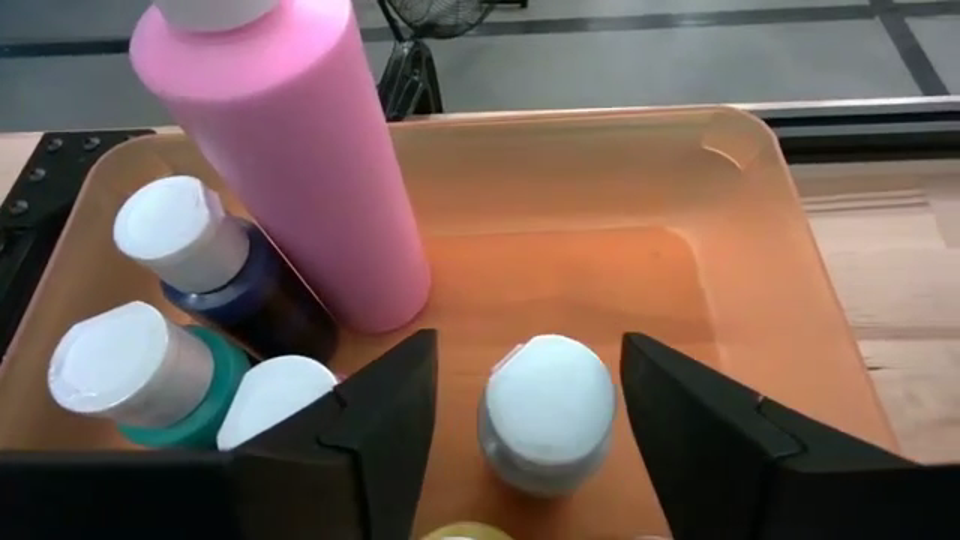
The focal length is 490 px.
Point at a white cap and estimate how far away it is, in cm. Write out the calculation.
Position in the image: (131, 365)
Endpoints: (118, 422), (147, 304)
Size in pixels = √((147 − 118)² + (422 − 304)²) = 122 px
Actual size ≈ 2.8 cm
Distance = focal length × actual size / size in pixels = 490 × 2.8 / 122 = 11.2 cm
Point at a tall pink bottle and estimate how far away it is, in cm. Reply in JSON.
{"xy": [251, 65], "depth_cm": 9.6}
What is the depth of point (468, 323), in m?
0.216
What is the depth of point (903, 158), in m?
0.244
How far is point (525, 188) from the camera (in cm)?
21.4
